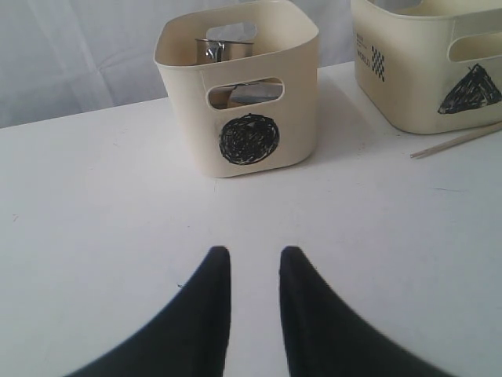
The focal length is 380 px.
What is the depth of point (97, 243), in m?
0.408
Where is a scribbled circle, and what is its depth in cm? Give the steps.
Location: (249, 137)
Edge pixels: (220, 149), (278, 130)
Span in the image = √((278 − 220)² + (149 − 130)²) = 61 px
Physical span ≈ 6.8 cm
Distance from the camera = focal length × physical span ÷ span in the image = 380 × 6.8 ÷ 61 = 42.4 cm
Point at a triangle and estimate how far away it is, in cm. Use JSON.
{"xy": [476, 92], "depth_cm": 44.5}
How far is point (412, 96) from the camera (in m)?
0.460
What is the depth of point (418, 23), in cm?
40.6
